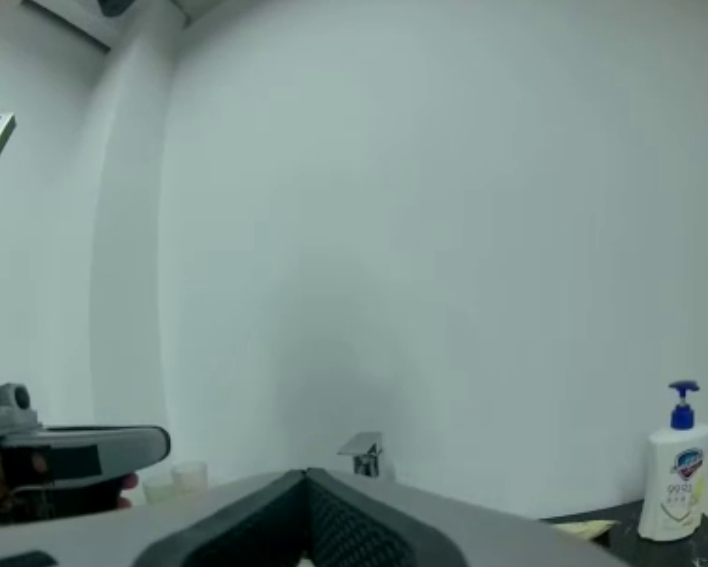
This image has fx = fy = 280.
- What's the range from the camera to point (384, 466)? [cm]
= 43.6
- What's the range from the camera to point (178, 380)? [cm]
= 59.0
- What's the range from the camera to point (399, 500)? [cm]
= 6.9
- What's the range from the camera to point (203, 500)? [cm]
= 6.0
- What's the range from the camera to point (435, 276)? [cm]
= 48.8
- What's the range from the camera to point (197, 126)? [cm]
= 75.8
